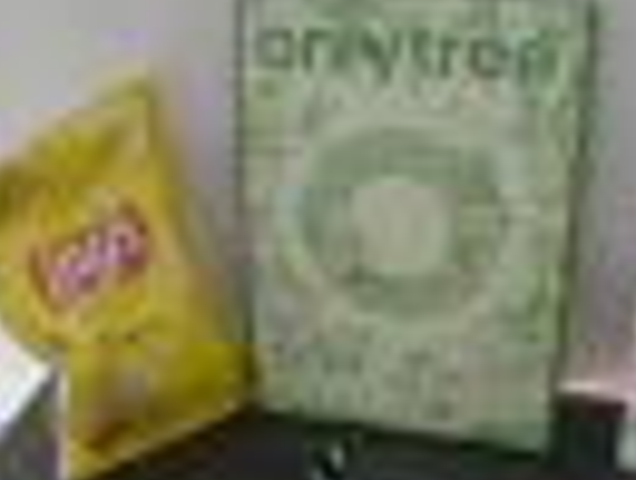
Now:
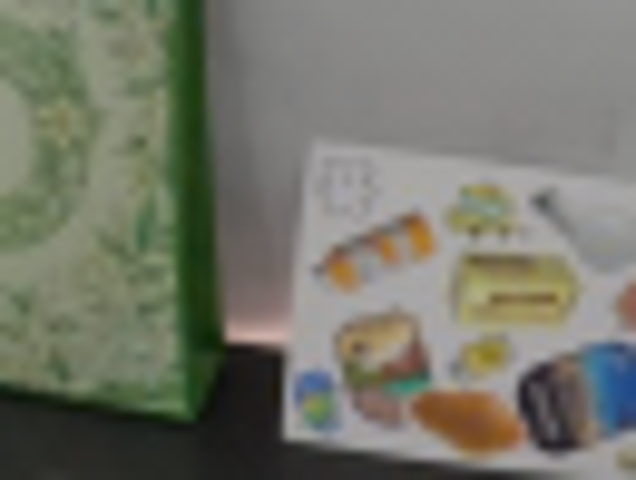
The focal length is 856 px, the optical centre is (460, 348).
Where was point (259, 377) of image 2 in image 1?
[593, 419]
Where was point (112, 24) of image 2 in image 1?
[528, 153]
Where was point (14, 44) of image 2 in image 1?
[439, 159]
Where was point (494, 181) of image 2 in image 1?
out of view
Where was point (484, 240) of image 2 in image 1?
out of view
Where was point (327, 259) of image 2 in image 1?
out of view
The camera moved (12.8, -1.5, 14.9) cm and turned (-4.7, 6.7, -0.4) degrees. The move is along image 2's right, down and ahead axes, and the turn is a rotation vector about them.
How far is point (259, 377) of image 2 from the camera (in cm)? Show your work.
In image 1: (593, 419)
Lens distortion: small
Without the rotation = (593, 419) rotated by (4.7, -6.7, 0.4) degrees = (491, 349)
Shift in x = 491 - 259 = 232 px
Pixels from centre = 491 - 460 = 31 px
Depth = (focal length * move right - pixels from centre * move ahead) / shift = (856 * 12.8 - 31 * 14.9) / 232 = (10956.8 - 461.9) / 232 = 10494.9 / 232 = 45.2 cm
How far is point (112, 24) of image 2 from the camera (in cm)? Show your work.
In image 1: (528, 153)
Lens distortion: too large to triangulate
Depth by eye ~ 31.8 cm
